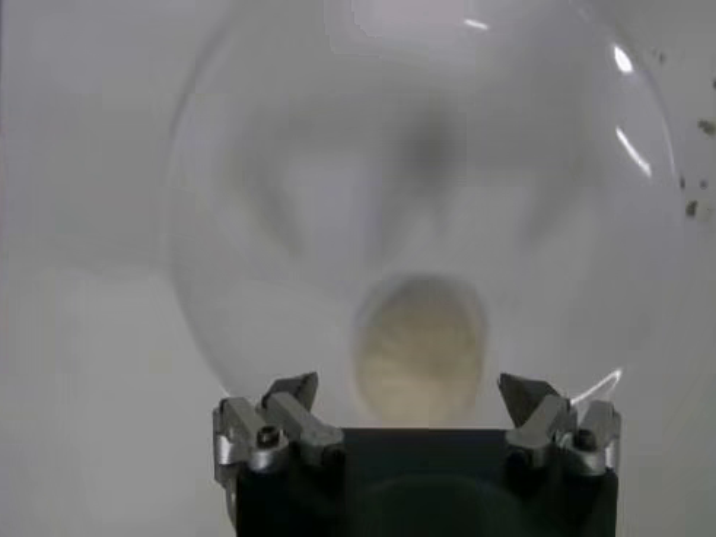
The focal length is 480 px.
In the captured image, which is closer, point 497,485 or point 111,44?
point 497,485

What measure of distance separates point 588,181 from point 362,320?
17.5 centimetres

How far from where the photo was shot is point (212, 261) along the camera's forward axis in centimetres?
29.5

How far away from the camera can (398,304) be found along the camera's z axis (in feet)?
1.019

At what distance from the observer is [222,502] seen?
0.318 metres

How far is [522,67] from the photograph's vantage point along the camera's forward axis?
292mm

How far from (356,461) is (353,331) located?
163 mm

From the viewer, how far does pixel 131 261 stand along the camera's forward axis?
0.297 meters

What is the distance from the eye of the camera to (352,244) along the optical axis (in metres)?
0.304

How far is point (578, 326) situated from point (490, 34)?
19.9 cm

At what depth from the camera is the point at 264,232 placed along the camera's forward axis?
298 millimetres

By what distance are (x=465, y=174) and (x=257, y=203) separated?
13.2 cm

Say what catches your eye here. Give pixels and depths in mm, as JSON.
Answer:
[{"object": "bun", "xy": [419, 349], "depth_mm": 314}, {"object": "plate", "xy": [280, 190], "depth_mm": 296}]

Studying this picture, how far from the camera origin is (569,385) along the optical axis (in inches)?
12.77

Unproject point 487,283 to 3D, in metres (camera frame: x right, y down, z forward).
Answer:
(0.087, 0.010, 0.313)

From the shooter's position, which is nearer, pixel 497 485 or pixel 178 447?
pixel 497 485

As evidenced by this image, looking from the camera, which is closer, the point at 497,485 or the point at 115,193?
the point at 497,485

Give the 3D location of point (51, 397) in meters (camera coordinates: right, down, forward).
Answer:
(-0.187, 0.079, 0.302)
